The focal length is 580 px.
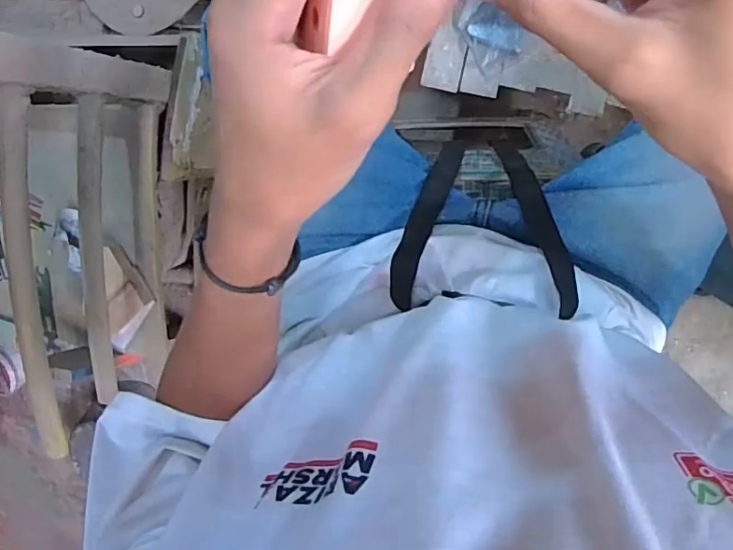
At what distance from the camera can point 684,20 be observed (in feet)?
0.400

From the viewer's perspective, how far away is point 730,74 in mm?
124

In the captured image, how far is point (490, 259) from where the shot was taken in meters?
0.441

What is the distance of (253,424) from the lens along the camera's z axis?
29.9 cm

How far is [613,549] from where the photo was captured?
0.176 metres

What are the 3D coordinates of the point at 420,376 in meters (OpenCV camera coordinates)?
(0.025, 0.048, 0.271)

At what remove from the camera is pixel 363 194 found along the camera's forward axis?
49.4 centimetres

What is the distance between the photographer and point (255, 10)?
0.142 metres

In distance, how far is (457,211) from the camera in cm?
49.7

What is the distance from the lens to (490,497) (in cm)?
20.7
